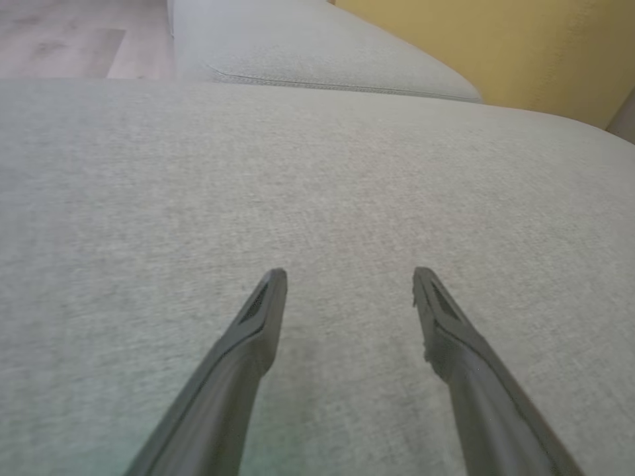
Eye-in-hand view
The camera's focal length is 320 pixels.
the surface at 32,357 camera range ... 4 inches
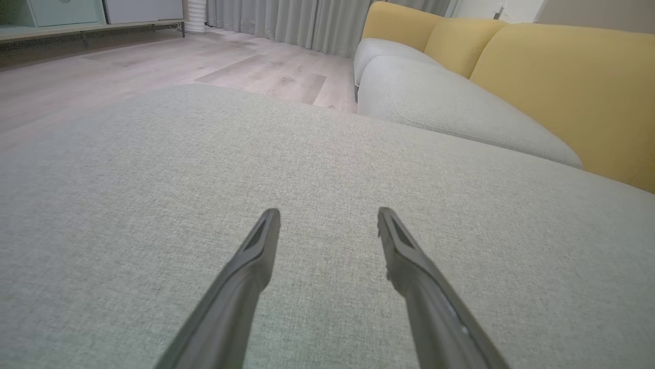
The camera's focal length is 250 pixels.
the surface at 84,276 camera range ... 5 inches
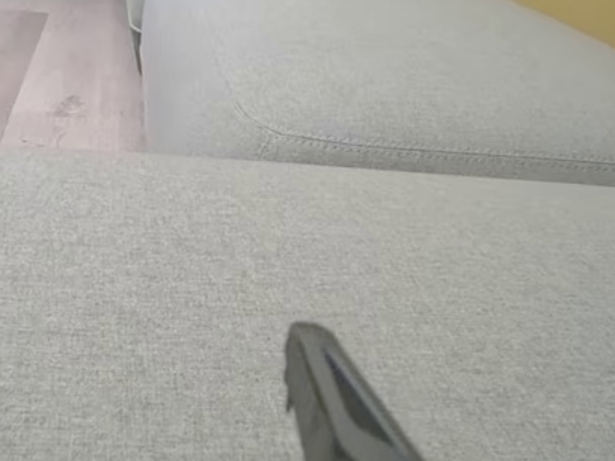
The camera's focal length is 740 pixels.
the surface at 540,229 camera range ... 15 inches
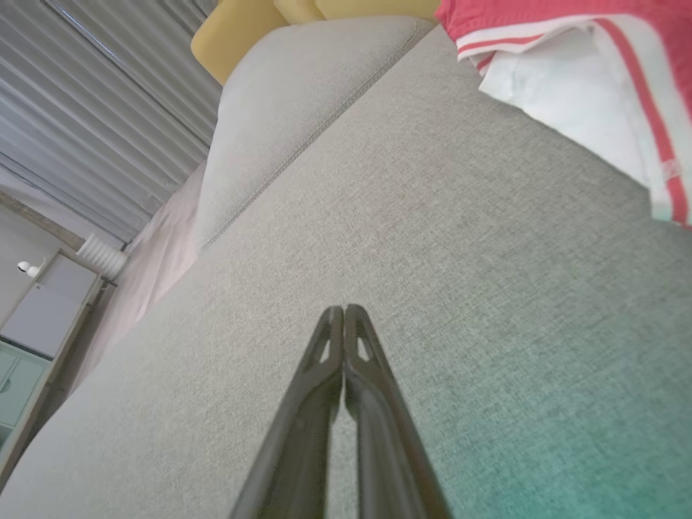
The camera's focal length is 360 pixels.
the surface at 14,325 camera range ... 77 inches
